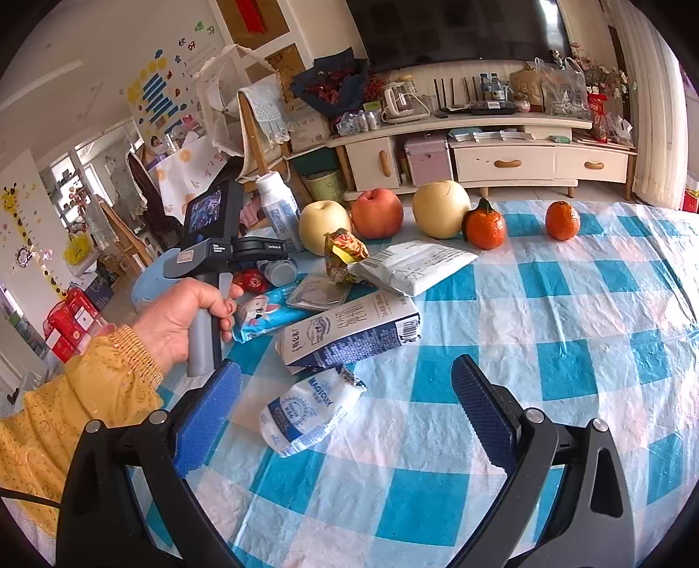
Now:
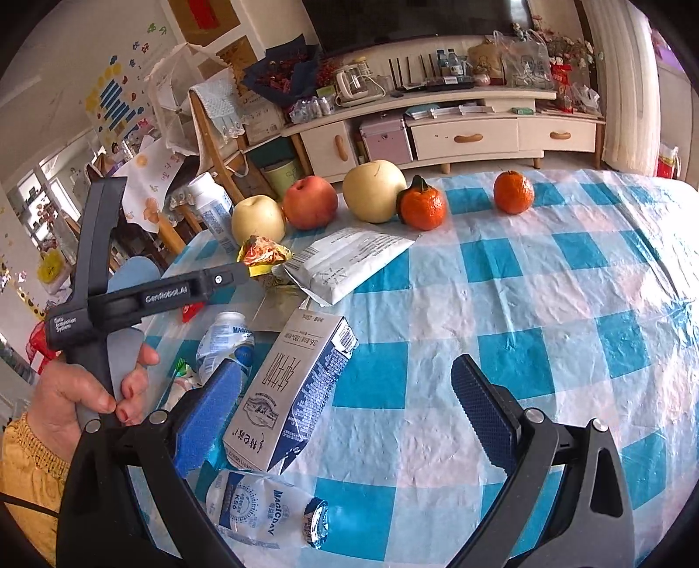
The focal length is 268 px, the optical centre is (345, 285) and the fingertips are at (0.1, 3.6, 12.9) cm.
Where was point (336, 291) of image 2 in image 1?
[416, 286]
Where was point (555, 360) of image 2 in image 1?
[598, 367]
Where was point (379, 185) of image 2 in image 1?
[449, 204]
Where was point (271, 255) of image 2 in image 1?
[358, 247]
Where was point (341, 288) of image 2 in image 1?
[420, 284]
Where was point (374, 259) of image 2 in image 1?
[446, 265]
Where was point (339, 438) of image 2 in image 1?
[418, 430]
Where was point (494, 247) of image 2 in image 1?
[547, 269]
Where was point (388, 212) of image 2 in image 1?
[454, 229]
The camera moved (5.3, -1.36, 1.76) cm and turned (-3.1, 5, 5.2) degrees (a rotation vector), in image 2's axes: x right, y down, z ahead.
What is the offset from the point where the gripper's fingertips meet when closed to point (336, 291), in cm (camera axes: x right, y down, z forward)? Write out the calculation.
Match in image 1: (416, 286)
Lens distortion: small
With the camera's turn undone = (416, 286) rotated by (3.1, -5, -5.2) degrees = (391, 266)
Disparity in x = 391 - 336 = 55 px
Pixels from centre = 391 - 345 = 46 px
Depth = (focal length · move right - pixels from centre · move ahead) / disparity = (268 · 5.3 - 46 · 1.76) / 55 = (1420.4 - 80.96) / 55 = 1339.44 / 55 = 24.4 cm
Right of the camera = (x - centre x) · depth / focal length = (336 - 345) · 24.4 / 268 = -0.8 cm
Down from the camera = (y - centre y) · depth / focal length = (291 - 285) · 24.4 / 268 = 0.5 cm
From the fingertips = (right, down, depth) - fingertips = (-0.8, 0.5, 24.4) - (0.1, 3.6, 12.9) = (-0.9, -3.1, 11.5) cm
Between the fingers? no
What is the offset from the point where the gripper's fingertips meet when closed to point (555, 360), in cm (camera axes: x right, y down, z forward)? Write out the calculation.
Match in image 1: (598, 367)
Lens distortion: too large to triangulate
Estimated depth ≈ 14.9 cm
Right of the camera ≈ 15.7 cm
Down from the camera ≈ 5.6 cm
From the fingertips = (right, down, depth) - fingertips = (15.7, 5.6, 14.9) - (0.1, 3.6, 12.9) = (15.6, 2.0, 2.0) cm
Between the fingers? no
